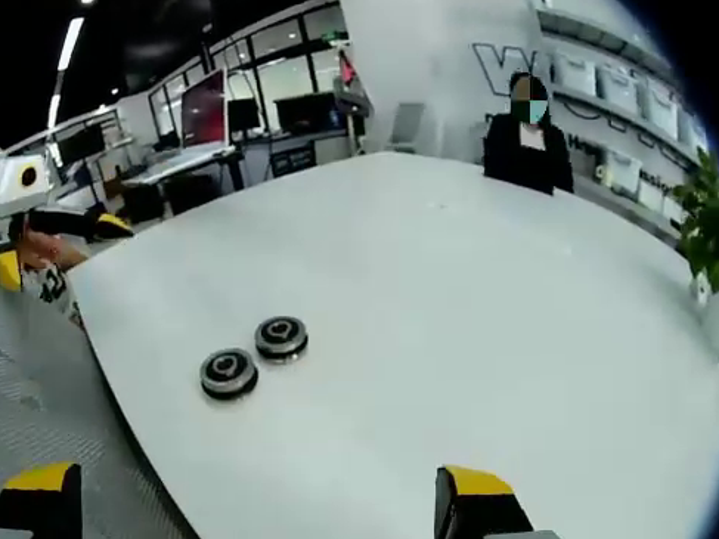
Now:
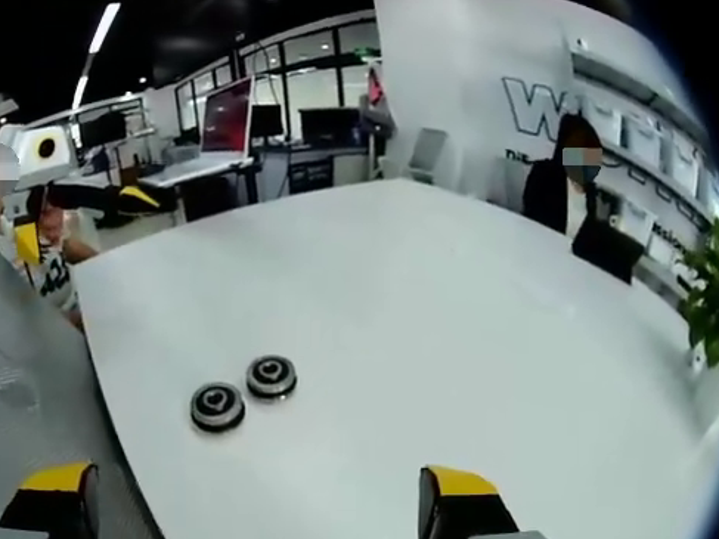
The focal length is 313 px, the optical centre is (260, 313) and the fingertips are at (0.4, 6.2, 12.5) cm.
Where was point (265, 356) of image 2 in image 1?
[272, 318]
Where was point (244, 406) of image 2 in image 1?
[256, 370]
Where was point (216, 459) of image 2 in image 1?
[230, 427]
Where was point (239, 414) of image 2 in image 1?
[251, 377]
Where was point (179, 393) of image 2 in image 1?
[187, 364]
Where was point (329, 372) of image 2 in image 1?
[338, 328]
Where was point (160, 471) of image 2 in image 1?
[173, 446]
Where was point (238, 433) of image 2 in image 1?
[251, 398]
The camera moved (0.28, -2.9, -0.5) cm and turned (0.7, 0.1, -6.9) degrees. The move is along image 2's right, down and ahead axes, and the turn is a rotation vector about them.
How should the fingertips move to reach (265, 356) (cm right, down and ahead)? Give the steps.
Same point in image 1: (272, 318)
Lens distortion: small
With the camera's turn undone = (272, 318) rotated by (-0.7, -0.1, 6.9) degrees = (271, 323)
Disparity in y = 323 - 356 = -33 px
Pixels from centre = 323 - 313 = 10 px
Depth = (focal length * move down - pixels from centre * move ahead) / disparity = (313 * (-2.9) - 10 * (-0.5)) / (-33) = (-907.7 - (-5)) / (-33) = -902.7 / (-33) = 27.4 cm
Right of the camera = (x - centre x) * depth / focal length = (265 - 260) * 27.4 / 313 = 0.4 cm
Down from the camera = (y - centre y) * depth / focal length = (356 - 313) * 27.4 / 313 = 3.8 cm
From the fingertips = (right, down, depth) - fingertips = (0.4, 3.8, 27.4) - (0.4, 6.2, 12.5) = (0.0, -2.4, 14.9) cm
If I closed now, would that point be between the fingertips? no
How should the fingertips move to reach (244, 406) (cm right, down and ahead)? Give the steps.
Same point in image 1: (256, 370)
Lens distortion: too large to triangulate
Estimated depth: about 24.1 cm
Right of the camera: about -1.3 cm
Down from the camera: about 7.4 cm
From the fingertips = (right, down, depth) - fingertips = (-1.3, 7.4, 24.1) - (0.4, 6.2, 12.5) = (-1.7, 1.2, 11.6) cm
If I closed now, would that point be between the fingertips? no
